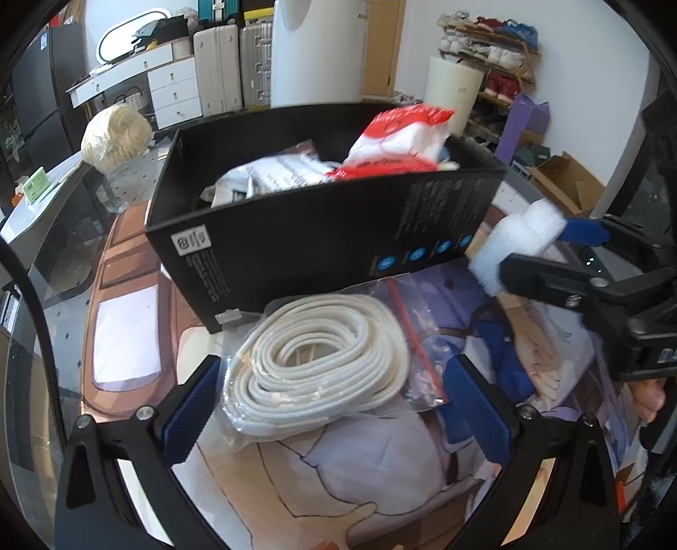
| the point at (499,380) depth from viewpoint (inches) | 4.7 |
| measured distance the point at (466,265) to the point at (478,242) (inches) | 1.3 |
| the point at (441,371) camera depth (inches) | 4.8 |
